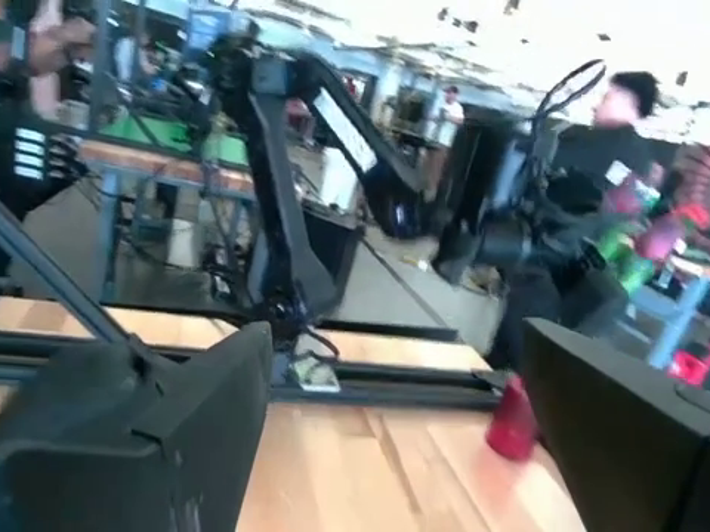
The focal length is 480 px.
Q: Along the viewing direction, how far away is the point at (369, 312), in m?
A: That's 3.051 m.
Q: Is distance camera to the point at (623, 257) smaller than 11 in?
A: no
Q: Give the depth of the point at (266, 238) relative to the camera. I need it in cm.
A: Around 54.8 cm.
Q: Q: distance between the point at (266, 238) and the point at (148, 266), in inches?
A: Around 85.0 in.
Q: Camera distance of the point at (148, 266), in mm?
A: The depth is 2474 mm.
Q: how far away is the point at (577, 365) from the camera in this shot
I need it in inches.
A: Roughly 3.3 in.
